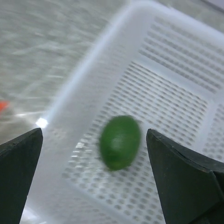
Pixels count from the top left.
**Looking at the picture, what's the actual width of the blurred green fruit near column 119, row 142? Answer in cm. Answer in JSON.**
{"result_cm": 6.3}

